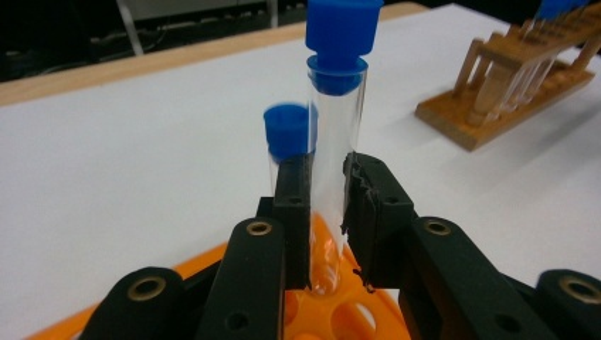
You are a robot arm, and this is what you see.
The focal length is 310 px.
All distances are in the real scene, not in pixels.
Measured point to point, the spot at <247, 187> and the spot at <243, 203> are 16 mm apart.
Taking the spot at <243, 203> as the reference, the spot at <63, 17> is farther away by 1067 mm.
The distance separating the spot at <63, 17> and the spot at <112, 43> is roughly 548 mm.
When the spot at <247, 187> and the spot at <88, 24> are compared by camera distance, the farther is the spot at <88, 24>.
The spot at <386, 228> lies at roughly 74 mm from the camera.
The camera is separated from the spot at <112, 43> by 1816 mm.
